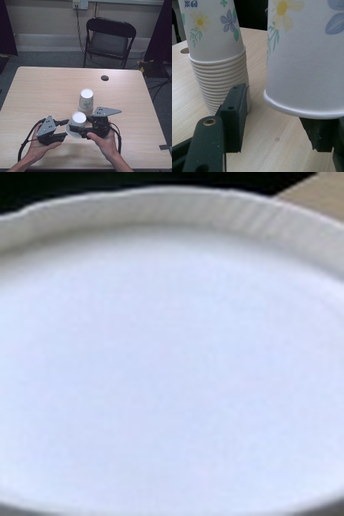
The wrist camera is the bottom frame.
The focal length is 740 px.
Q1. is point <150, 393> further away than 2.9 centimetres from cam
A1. Yes.

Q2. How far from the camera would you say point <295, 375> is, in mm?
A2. 70 millimetres.

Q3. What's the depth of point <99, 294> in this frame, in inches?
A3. 3.1 inches.

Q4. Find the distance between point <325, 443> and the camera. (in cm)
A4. 6.4 centimetres.

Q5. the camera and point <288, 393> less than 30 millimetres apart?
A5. No.

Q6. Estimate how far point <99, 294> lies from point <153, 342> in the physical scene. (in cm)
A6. 1.0 centimetres.

